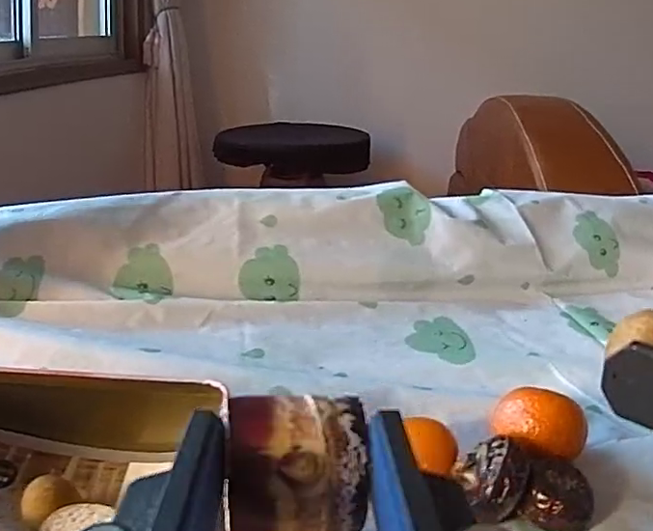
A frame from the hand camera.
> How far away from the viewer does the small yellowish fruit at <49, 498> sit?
Roughly 7.7 inches
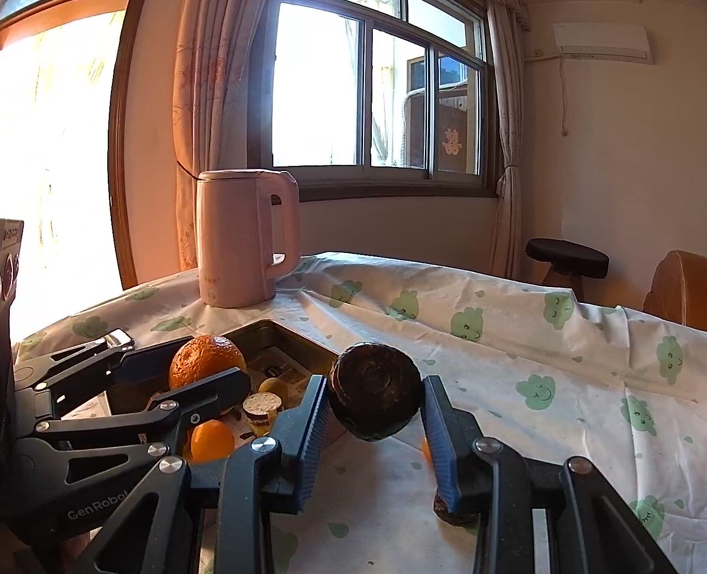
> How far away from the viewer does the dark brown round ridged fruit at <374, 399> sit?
Roughly 4.2 inches
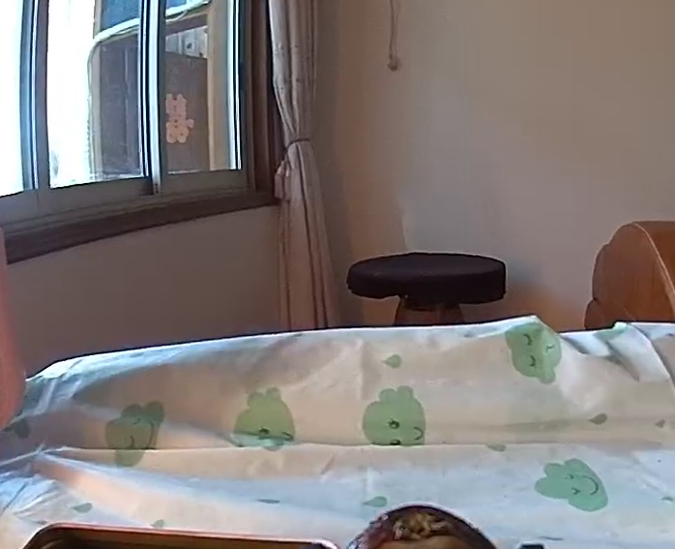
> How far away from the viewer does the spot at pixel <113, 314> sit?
Roughly 61.7 inches
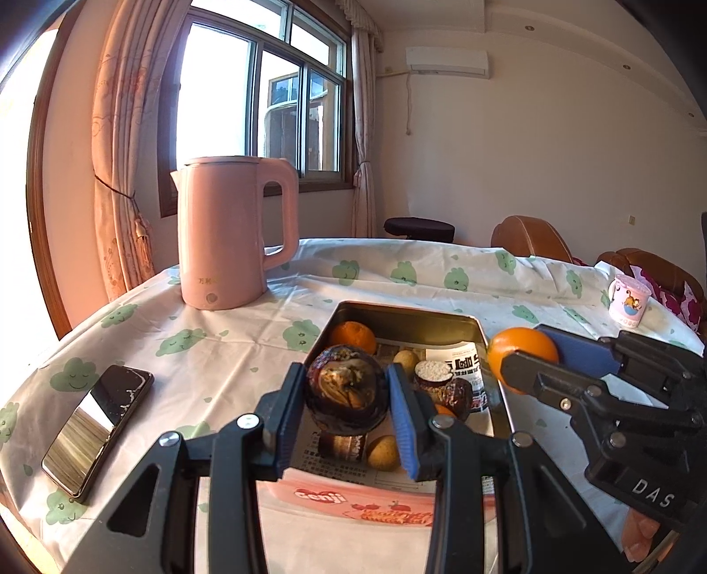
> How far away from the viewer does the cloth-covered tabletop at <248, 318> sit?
Roughly 13.3 inches
